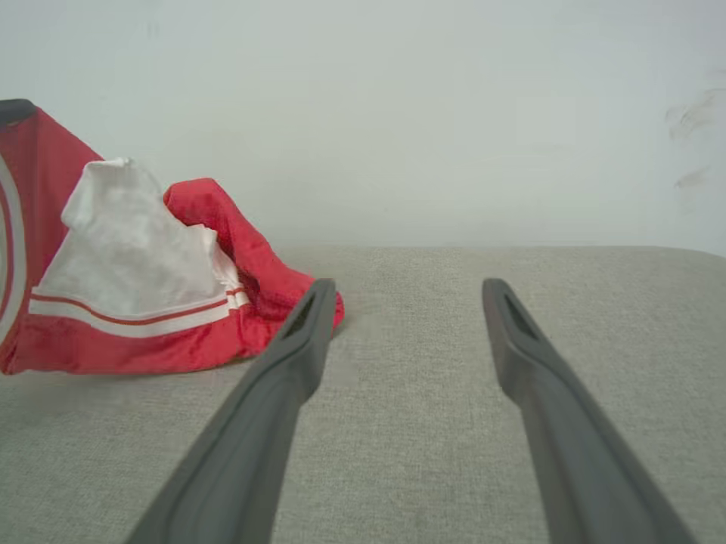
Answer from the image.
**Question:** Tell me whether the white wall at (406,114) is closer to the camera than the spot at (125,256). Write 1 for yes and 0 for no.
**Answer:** 0

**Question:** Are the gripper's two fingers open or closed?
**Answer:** Open, with a gap between

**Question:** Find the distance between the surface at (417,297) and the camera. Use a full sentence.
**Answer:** In this image, the depth of the surface at (417,297) is roughly 0.328 meters.

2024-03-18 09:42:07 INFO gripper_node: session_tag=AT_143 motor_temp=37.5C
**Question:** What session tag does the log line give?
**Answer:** AT_143

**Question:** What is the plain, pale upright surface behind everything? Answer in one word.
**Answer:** Wall

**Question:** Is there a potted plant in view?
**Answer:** No, there is no potted plant in view.

